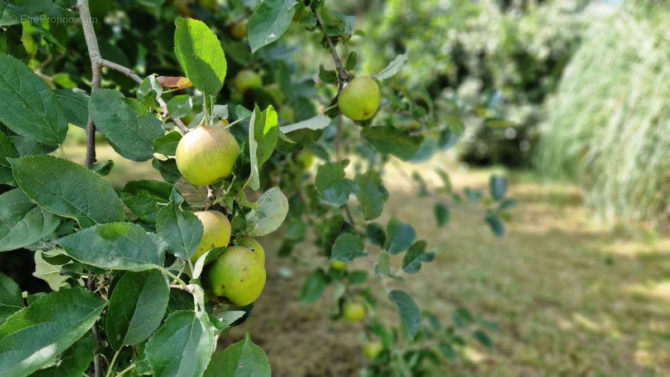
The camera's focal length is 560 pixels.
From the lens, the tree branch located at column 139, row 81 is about 56.3 cm away.
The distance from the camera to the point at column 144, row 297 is 50.0 cm.
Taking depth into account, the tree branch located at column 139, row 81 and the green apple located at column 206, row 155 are 12.9 cm apart.
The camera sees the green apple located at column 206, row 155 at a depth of 49.9 cm.
